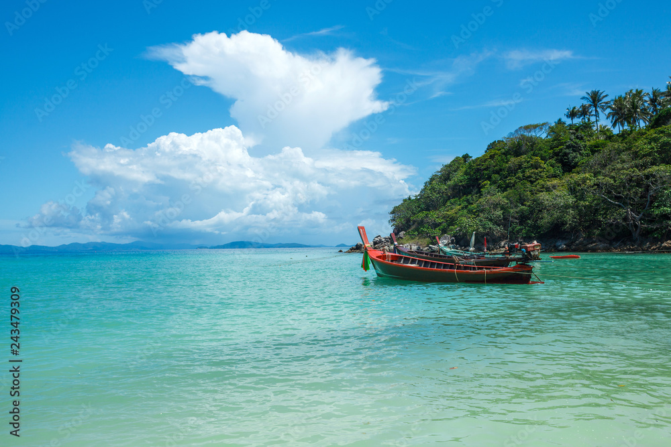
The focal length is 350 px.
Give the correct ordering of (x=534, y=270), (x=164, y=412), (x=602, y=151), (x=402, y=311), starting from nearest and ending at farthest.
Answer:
(x=164, y=412) → (x=402, y=311) → (x=534, y=270) → (x=602, y=151)

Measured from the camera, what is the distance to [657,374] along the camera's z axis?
6.57m

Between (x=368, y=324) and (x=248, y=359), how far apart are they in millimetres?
4696

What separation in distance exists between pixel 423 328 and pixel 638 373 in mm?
5362

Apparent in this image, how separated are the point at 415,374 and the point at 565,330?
587 centimetres

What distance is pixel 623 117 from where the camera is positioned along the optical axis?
62.0 metres

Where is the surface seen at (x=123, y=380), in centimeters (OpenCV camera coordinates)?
(-438, 325, 732)

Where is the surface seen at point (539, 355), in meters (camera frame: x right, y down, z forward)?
(4.55, 2.94, 7.88)

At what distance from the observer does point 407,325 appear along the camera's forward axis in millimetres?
11594

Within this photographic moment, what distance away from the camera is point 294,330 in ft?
37.0

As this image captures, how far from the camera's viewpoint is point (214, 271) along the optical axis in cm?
4406

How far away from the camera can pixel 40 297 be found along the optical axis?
21.9 meters

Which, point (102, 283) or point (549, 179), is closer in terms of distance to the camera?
point (102, 283)

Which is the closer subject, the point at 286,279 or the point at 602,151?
the point at 286,279

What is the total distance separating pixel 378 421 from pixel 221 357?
483 centimetres

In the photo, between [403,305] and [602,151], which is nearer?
[403,305]

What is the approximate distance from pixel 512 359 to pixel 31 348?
12737 mm

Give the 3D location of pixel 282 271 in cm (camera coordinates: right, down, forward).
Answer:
(-592, 543, 3975)

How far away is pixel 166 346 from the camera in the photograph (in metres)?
9.91

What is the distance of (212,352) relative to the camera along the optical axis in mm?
9148

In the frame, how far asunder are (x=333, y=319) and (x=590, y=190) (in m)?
42.9

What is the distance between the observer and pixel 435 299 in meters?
16.9

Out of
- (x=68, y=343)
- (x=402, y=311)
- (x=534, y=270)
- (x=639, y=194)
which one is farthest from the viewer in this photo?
(x=639, y=194)
